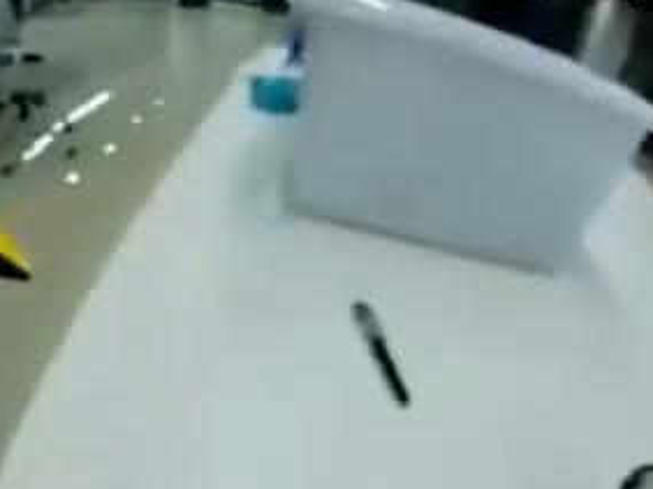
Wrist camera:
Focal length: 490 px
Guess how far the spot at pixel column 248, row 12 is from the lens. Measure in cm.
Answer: ~584.8 cm
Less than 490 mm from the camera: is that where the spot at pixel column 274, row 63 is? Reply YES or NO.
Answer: NO
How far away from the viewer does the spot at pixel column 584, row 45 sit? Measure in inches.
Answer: ~201.2 in
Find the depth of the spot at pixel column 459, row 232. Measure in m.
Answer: ~0.531 m
